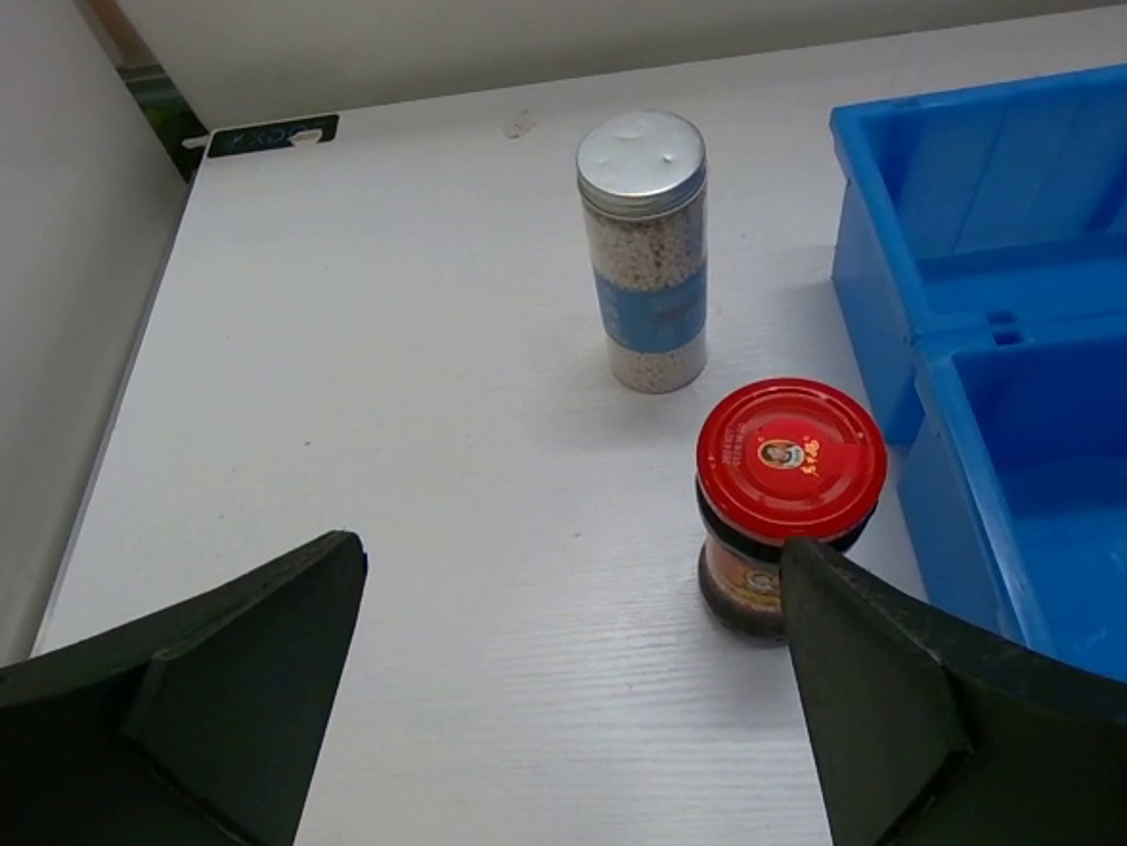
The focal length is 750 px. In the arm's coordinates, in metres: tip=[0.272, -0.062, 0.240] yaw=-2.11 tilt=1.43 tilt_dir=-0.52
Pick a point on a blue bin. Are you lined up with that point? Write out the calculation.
Blue bin: at (1026, 263)
Spot straight below the gripper: (630, 759)
Gap right in the picture: about 0.246 m
Gap up in the picture: about 0.279 m
Picture right, in the arm's axes = (cos(yaw), sin(yaw)) = (cos(-2.11), sin(-2.11)) = (-0.513, -0.858)
Picture up, in the arm's axes = (-sin(yaw), cos(yaw)) = (0.858, -0.513)
Move = gap right * picture right + gap up * picture up = 0.246 * (-0.513, -0.858) + 0.279 * (0.858, -0.513) = (0.113, -0.354) m
New position = tip + move = (0.272, -0.062) + (0.113, -0.354) = (0.385, -0.416) m
Length of the move = sqrt(0.113^2 + (-0.354)^2) = 0.372 m
Lined up (within 0.02 m)? 0.372 >= 0.02, so no
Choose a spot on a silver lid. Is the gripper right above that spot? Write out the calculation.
Silver lid: at (640, 161)
Spot straight below the gripper: (630, 759)
Gap right in the picture: about 0.016 m
Gap up in the picture: about 0.219 m
Picture right, in the arm's axes = (cos(yaw), sin(yaw)) = (cos(-2.11), sin(-2.11)) = (-0.513, -0.858)
Picture up, in the arm's axes = (-sin(yaw), cos(yaw)) = (0.858, -0.513)
Move = gap right * picture right + gap up * picture up = 0.016 * (-0.513, -0.858) + 0.219 * (0.858, -0.513) = (0.180, -0.126) m
New position = tip + move = (0.272, -0.062) + (0.180, -0.126) = (0.452, -0.188) m
Length of the move = sqrt(0.180^2 + (-0.126)^2) = 0.220 m
Lined up (within 0.02 m)? 0.220 >= 0.02, so no
